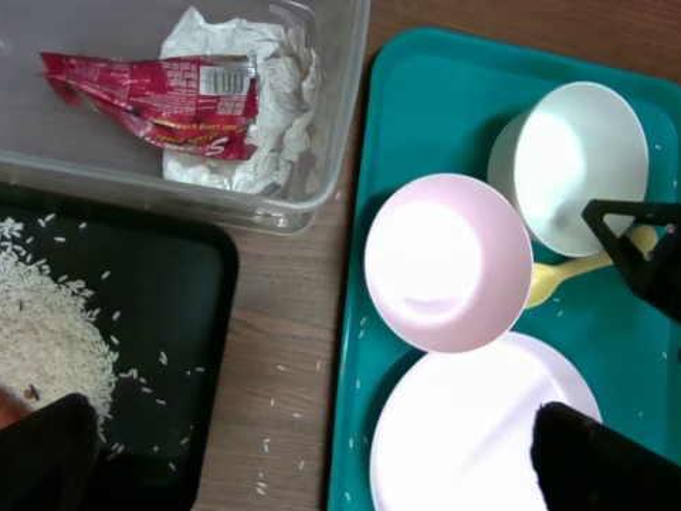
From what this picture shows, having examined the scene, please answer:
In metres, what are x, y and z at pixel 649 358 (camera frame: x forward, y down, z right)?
(0.400, 0.087, 0.260)

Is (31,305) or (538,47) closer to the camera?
(31,305)

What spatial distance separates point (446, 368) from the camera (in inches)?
13.44

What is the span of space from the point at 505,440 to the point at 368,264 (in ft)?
0.606

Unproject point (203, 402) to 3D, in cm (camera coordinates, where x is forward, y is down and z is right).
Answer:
(31.1, 10.1, -9.4)

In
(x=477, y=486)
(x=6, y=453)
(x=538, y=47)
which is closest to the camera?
(x=6, y=453)

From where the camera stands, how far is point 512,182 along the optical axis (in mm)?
324

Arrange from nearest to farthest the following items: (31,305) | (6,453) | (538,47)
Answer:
(6,453), (31,305), (538,47)

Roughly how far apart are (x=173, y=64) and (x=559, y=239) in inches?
11.65

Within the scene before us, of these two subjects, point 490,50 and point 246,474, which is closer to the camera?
point 246,474

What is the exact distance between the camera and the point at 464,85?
377 mm

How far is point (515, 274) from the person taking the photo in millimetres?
329

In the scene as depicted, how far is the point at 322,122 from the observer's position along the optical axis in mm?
289

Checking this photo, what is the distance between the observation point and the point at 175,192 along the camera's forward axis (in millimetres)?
231

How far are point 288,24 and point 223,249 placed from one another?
0.173 meters

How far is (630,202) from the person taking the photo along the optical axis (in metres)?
0.316

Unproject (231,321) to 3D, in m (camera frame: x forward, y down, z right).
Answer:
(0.322, 0.047, -0.077)

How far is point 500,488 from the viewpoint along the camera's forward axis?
358 mm

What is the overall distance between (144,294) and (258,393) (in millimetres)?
105

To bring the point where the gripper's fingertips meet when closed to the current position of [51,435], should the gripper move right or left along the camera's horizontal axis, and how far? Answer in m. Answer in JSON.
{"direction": "left", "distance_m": 0.044}

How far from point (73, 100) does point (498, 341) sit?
0.337m

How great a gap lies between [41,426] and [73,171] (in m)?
0.169

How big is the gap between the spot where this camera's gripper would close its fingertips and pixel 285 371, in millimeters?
241

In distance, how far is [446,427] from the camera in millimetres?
349

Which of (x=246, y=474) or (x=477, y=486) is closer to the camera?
(x=246, y=474)

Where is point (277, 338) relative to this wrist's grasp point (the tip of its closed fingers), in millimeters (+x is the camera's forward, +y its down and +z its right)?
(234, 25, -40)

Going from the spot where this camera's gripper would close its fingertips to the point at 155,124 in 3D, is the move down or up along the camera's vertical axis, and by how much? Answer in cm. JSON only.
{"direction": "up", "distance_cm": 11.4}
